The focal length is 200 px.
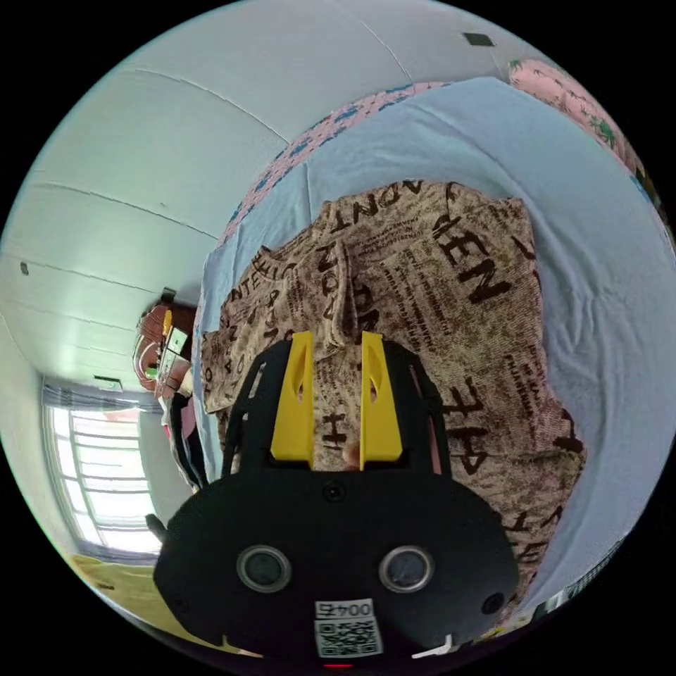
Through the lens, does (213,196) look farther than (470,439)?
Yes

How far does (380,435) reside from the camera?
2.52 inches

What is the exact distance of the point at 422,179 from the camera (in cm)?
19.1

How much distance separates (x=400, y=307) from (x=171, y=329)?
1.433 meters

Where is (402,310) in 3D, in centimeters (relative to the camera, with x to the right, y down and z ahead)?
(5.9, -2.7, 17.4)

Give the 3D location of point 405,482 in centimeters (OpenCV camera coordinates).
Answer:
(1.9, 4.1, 4.5)

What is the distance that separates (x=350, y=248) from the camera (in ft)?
0.771

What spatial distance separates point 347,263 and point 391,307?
0.269ft

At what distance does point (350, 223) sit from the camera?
0.237 meters

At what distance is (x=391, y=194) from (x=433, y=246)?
9.9 centimetres

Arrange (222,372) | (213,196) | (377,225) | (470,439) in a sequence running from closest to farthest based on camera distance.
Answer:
(470,439) → (377,225) → (222,372) → (213,196)

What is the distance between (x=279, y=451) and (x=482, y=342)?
5.66 inches

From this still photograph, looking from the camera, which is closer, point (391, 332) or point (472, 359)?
point (472, 359)

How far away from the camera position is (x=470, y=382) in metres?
0.121

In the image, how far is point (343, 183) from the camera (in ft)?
0.909

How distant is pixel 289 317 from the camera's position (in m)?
0.248

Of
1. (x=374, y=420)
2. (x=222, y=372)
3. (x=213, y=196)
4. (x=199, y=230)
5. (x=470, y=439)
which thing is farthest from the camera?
(x=199, y=230)

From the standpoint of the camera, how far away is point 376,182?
23.5 centimetres

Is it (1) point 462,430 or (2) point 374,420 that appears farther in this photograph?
(1) point 462,430

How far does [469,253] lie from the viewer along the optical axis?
0.445ft

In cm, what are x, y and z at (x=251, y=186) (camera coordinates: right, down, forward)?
(-36.2, -63.4, 61.4)

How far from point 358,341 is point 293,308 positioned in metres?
0.102

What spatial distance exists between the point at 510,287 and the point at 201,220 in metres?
1.101
